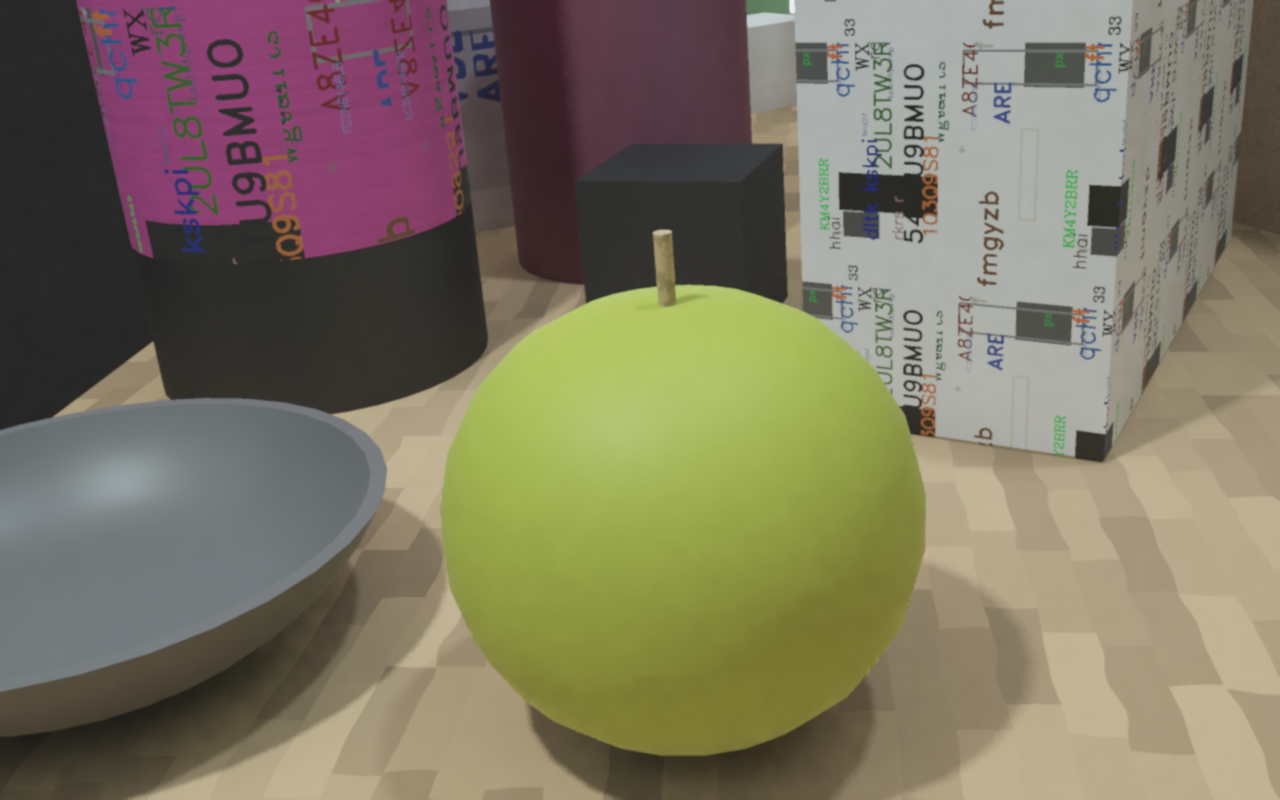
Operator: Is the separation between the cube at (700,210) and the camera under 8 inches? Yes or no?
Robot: No.
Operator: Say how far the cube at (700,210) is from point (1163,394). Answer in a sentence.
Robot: My estimate is 4.7 inches.
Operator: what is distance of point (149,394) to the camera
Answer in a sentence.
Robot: Point (149,394) sits about 13.9 inches away.
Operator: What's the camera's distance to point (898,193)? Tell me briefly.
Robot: Depth: 10.8 inches.
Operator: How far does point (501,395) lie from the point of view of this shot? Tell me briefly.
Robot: Close to 7.1 inches.
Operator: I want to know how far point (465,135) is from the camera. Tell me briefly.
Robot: Approximately 18.5 inches.
